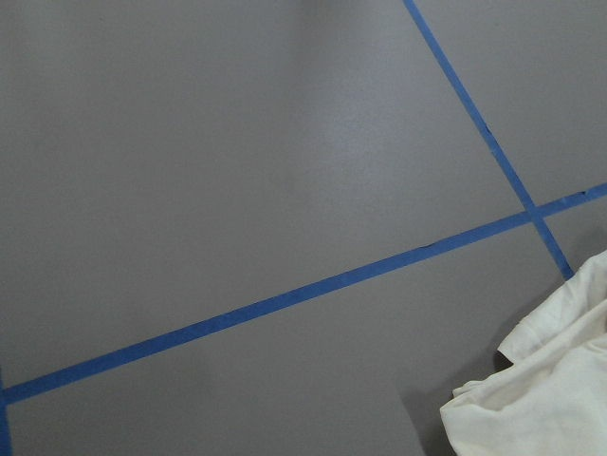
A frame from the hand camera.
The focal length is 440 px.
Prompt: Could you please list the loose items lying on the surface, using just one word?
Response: Cloth

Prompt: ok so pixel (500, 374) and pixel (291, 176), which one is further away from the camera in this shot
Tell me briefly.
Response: Pixel (291, 176) is the more distant one.

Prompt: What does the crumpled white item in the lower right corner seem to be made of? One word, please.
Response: Fabric

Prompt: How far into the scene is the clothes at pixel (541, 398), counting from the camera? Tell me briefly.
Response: Looks like 28.7 cm.

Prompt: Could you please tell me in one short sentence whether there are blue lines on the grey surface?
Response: Yes, there are blue lines on the grey surface.

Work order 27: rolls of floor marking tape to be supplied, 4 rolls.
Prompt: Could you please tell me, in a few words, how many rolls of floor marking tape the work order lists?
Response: 4 rolls

